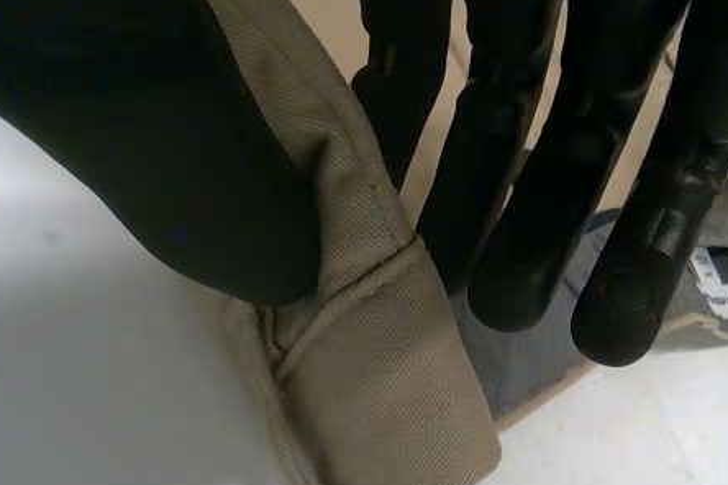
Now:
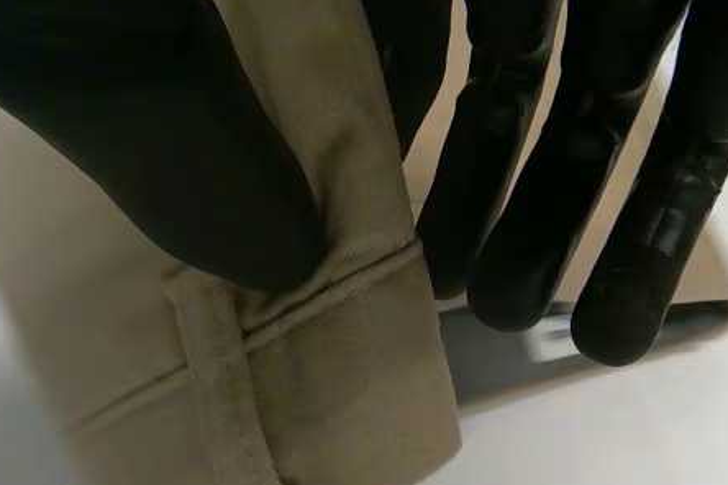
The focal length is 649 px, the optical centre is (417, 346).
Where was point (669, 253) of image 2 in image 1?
on the gripper
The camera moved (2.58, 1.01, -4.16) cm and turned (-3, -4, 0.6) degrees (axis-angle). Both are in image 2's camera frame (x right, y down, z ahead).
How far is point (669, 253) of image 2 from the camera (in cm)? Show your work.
Same point in image 1: it moves with the camera, so can't triangulate
Depth: about 11.4 cm
